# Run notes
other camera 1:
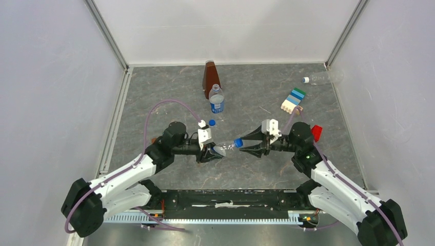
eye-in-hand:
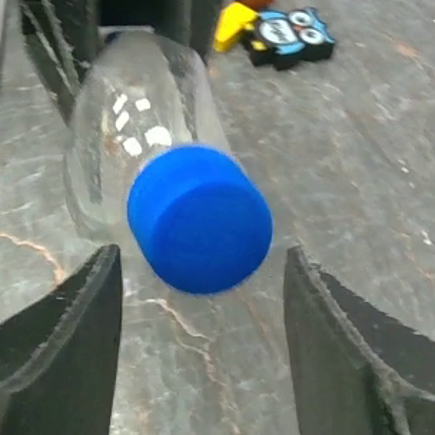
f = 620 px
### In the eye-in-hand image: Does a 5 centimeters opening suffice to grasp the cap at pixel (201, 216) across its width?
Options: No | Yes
Yes

